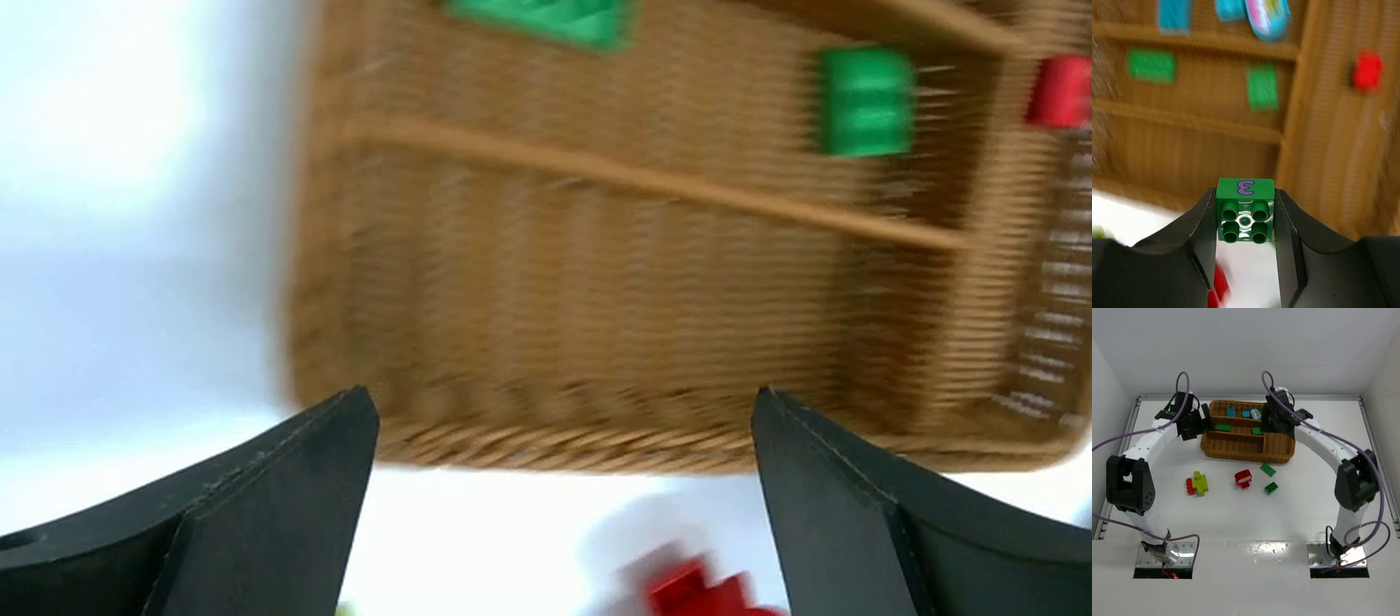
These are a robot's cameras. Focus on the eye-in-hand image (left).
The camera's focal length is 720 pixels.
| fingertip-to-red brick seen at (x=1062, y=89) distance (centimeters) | 31.7 |
